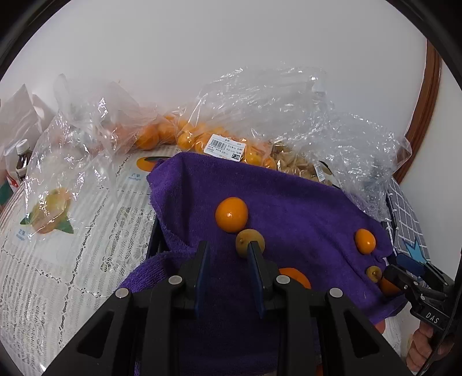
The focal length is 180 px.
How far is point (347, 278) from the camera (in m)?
0.17
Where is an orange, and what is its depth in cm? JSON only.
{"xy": [231, 213], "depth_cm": 16.1}
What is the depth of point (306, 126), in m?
0.29
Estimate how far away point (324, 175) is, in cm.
27.4
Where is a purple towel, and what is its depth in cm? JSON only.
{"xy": [307, 222], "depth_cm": 22.1}
